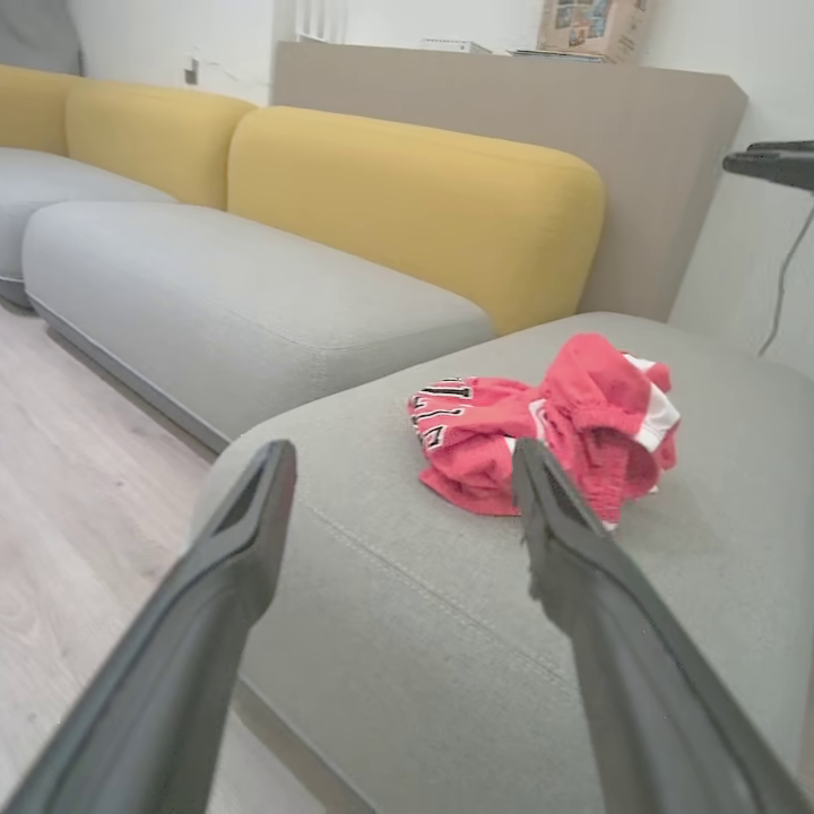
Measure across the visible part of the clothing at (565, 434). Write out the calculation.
True span ≈ 20.6 cm
Endpoints: (428, 459), (678, 415)
Apparent span = √((678 − 428)² + (459 − 415)²) = 254 px
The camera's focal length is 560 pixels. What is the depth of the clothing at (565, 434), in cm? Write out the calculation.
Distance = focal length × true span / apparent span = 560 × 20.6 / 254 = 45.4 cm
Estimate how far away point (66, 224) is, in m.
1.311
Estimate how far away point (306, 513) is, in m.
0.480
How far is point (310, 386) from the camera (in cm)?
85.8
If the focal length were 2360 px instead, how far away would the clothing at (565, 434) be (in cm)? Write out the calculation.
Distance = focal length × true span / apparent span = 2360 × 20.6 / 254 = 191.4 cm
